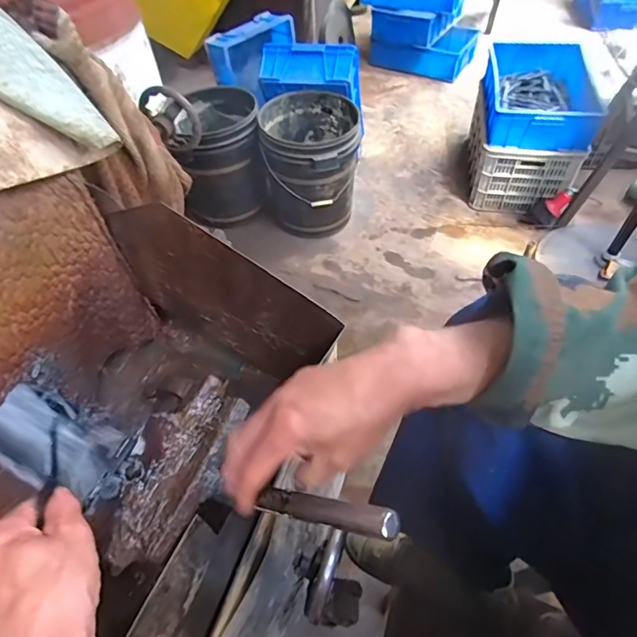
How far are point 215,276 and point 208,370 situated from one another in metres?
0.182

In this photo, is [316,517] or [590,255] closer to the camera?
[316,517]

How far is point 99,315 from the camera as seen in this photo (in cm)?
60.1

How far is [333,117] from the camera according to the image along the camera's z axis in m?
1.891

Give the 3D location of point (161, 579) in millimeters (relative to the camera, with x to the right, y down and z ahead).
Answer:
(-117, 194, 345)

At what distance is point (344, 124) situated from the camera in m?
1.885

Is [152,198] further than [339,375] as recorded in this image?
Yes

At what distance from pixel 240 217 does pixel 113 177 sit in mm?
1300

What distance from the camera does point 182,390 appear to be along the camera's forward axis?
57.5cm

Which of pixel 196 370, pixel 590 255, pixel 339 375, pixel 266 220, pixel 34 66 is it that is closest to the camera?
pixel 339 375

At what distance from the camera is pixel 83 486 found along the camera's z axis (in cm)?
52.4

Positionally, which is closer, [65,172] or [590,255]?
[65,172]

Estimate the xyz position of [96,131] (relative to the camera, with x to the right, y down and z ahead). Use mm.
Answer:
(-238, -201, 492)

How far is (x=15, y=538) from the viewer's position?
0.920 ft

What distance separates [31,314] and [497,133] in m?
1.722

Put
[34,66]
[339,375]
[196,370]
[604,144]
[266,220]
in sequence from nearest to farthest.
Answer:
[339,375]
[34,66]
[196,370]
[266,220]
[604,144]

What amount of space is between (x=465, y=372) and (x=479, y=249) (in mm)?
1642

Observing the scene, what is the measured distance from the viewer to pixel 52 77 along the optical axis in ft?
1.562

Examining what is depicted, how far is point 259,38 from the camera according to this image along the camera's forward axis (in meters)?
2.141

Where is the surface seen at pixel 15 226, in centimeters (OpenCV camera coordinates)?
(-30.1, -9.2, 45.4)

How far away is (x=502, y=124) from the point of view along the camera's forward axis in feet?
5.535

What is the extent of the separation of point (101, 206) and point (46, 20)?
0.657 feet

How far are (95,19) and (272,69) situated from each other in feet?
2.057
